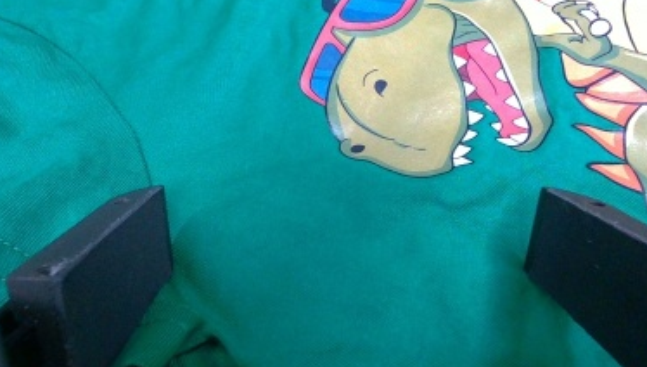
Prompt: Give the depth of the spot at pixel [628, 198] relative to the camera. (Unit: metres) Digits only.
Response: 0.097

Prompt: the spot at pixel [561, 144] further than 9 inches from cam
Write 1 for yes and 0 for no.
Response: 0

